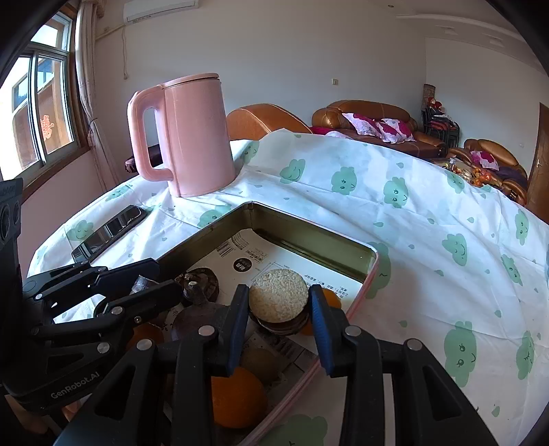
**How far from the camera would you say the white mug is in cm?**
I can't tell, because I don't see any white mug.

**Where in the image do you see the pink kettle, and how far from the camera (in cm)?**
(189,137), 29.9 centimeters

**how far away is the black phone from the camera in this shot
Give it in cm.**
26.9 centimeters

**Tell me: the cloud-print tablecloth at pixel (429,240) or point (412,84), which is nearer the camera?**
the cloud-print tablecloth at pixel (429,240)

